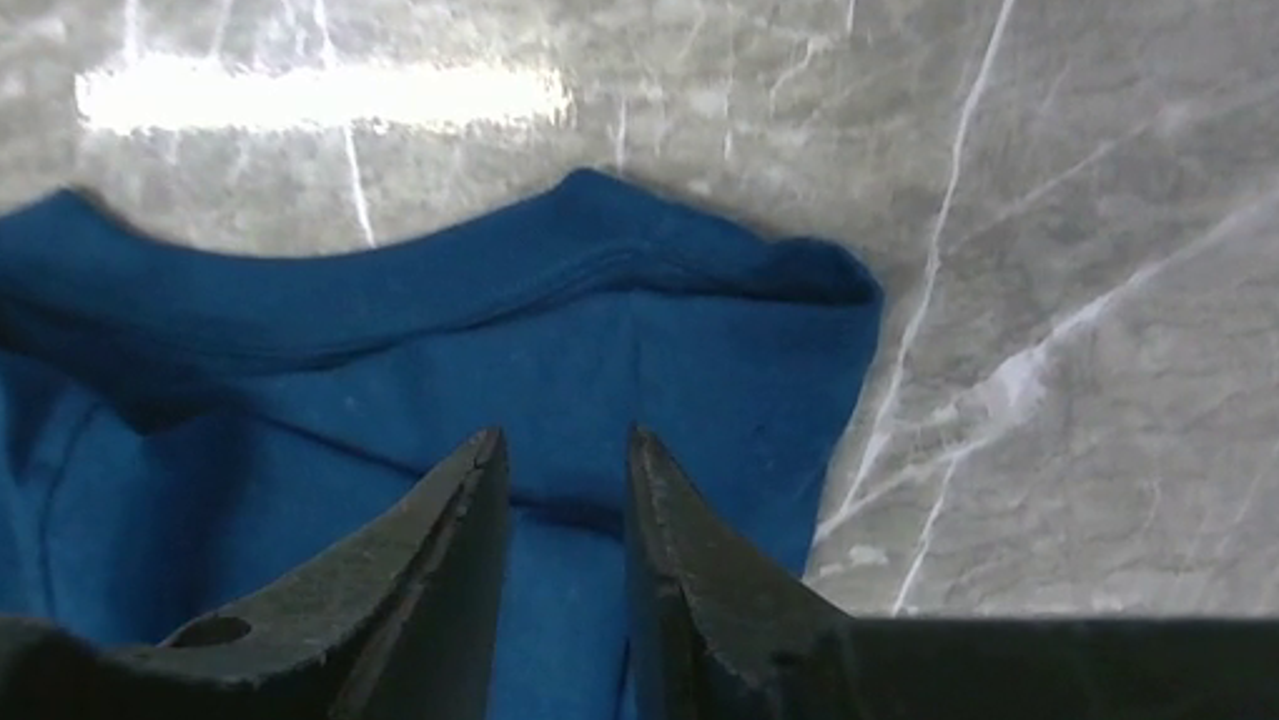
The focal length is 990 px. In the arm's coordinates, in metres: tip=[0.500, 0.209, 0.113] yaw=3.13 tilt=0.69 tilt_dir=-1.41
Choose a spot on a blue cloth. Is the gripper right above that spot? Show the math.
Blue cloth: pixel (134, 425)
Spot straight below the gripper: (630, 338)
Error right in the image ≈ -0.113 m
Error up in the image ≈ -0.019 m
Image right, in the arm's axes = (cos(yaw), sin(yaw)) = (cos(3.13), sin(3.13)) = (-1.000, 0.012)
Image up, in the arm's axes = (-sin(yaw), cos(yaw)) = (-0.012, -1.000)
Move = error right × image right + error up × image up = -0.113 × (-1.000, 0.012) + (-0.019) × (-0.012, -1.000) = (0.113, 0.018) m
New position = tip + move = (0.500, 0.209) + (0.113, 0.018) = (0.613, 0.227) m
Distance to move = √(0.113² + 0.018²) = 0.114 m
Lined up (within 0.02 m)? 0.114 ≥ 0.02, so no
